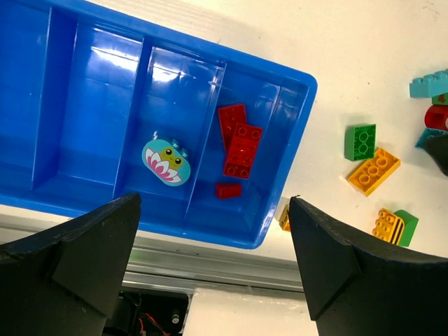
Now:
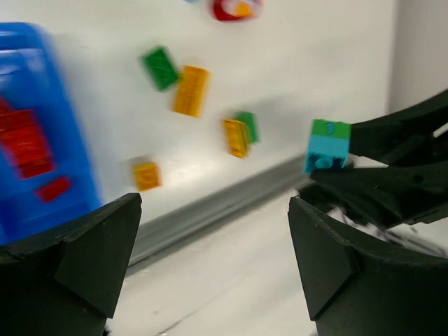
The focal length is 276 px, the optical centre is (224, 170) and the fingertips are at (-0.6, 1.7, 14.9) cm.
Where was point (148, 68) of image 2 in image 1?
[351, 137]
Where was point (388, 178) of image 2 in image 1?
out of view
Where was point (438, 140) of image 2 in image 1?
out of view
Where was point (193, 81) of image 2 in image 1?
[381, 164]
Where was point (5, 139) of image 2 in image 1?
[233, 141]
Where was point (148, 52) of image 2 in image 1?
[359, 125]
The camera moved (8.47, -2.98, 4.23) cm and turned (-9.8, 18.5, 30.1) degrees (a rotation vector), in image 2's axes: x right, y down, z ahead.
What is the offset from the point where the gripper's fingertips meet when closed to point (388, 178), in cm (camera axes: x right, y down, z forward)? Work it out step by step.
Match in image 1: out of view, so can't triangulate
Depth by eye ~ 20.4 cm
Right of the camera ~ 12.3 cm
Down from the camera ~ 0.6 cm
From the fingertips = (right, down, depth) - fingertips = (12.3, 0.6, 20.4) - (-0.6, 1.7, 14.9) = (12.9, -1.1, 5.5) cm
Is that point where the fingertips would close? no
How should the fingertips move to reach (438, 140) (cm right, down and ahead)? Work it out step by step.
Match in image 1: out of view, so can't triangulate
Depth by eye ~ 22.6 cm
Right of the camera ~ 17.8 cm
Down from the camera ~ -2.5 cm
From the fingertips = (right, down, depth) - fingertips = (17.8, -2.5, 22.6) - (-0.6, 1.7, 14.9) = (18.4, -4.2, 7.7) cm
Is that point where the fingertips would close? no
